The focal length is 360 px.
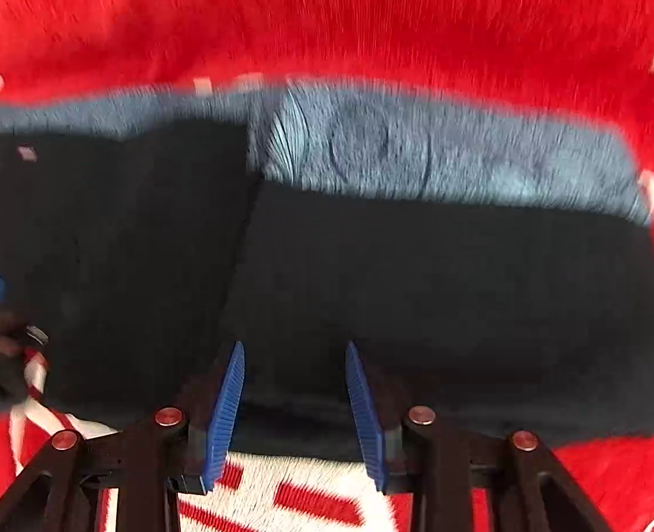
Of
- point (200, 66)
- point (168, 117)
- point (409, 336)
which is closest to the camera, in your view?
point (409, 336)

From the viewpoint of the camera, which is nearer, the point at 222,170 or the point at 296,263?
the point at 296,263

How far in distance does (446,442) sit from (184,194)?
172 mm

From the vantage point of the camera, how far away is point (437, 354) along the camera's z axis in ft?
0.44

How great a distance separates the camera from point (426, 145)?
0.15 meters

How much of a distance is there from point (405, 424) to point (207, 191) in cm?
15.2

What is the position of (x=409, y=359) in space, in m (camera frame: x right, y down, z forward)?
(0.032, 0.036, 0.133)

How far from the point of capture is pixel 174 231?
0.574ft

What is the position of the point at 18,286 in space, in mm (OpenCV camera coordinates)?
(-215, 16, 180)

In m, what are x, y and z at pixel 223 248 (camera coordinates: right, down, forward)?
(-0.050, -0.008, 0.166)

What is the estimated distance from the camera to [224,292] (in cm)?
15.7

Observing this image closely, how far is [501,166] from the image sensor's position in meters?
0.15

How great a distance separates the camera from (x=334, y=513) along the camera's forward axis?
0.441 feet

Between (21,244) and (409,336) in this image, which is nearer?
(409,336)

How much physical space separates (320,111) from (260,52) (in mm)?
130

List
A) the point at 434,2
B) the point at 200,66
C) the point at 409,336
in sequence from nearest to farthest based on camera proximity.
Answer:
1. the point at 409,336
2. the point at 434,2
3. the point at 200,66

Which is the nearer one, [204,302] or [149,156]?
[204,302]

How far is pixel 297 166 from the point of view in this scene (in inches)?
6.27

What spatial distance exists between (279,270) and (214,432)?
0.283 ft

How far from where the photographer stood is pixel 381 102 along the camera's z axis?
0.15 m

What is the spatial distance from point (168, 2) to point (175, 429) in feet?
0.89

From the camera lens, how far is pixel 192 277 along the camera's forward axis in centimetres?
16.4

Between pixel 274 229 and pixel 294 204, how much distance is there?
0.048ft
